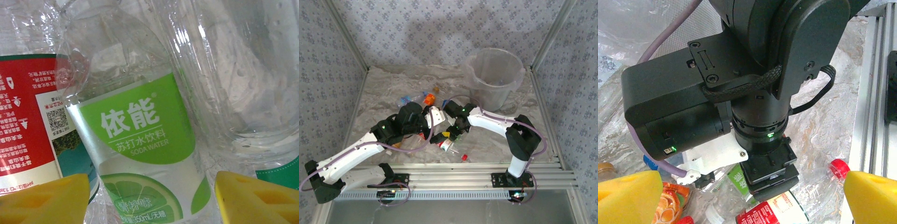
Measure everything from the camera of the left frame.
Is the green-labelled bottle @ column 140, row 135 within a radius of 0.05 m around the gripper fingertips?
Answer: yes
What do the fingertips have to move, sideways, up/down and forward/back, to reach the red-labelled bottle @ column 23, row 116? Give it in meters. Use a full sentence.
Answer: For the tool tip to get to the red-labelled bottle @ column 23, row 116, move it 0.061 m to the left, 0.034 m up and 0.007 m forward.
